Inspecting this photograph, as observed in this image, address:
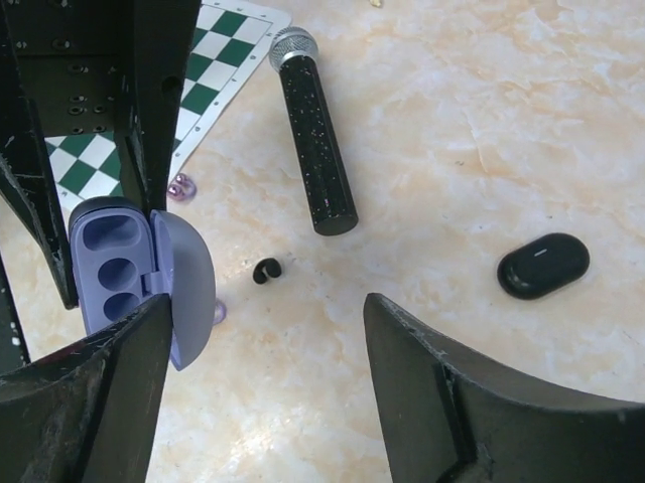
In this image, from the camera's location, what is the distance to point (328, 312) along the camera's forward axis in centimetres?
37.0

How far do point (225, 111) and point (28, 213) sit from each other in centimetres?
35.3

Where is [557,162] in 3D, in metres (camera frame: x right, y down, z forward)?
(0.201, -0.068, 0.394)

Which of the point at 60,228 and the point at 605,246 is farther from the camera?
the point at 605,246

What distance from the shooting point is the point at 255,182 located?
433mm

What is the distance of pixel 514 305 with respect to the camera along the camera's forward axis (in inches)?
13.84

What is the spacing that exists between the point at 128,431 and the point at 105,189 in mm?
421

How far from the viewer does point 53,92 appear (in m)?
0.159

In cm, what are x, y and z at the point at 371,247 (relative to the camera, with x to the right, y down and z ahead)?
(4.1, 0.5, 38.7)

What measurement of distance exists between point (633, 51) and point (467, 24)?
151 mm

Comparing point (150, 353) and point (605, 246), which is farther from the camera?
point (605, 246)

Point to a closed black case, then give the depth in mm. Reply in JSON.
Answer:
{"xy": [543, 265], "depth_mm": 338}

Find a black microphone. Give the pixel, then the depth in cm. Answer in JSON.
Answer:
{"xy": [314, 130], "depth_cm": 40.4}

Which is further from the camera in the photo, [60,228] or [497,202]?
[497,202]

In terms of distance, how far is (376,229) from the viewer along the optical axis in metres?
0.393

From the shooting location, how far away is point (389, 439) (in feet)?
0.388

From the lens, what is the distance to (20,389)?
0.213 feet

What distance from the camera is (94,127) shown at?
0.187m

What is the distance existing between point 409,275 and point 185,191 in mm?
236
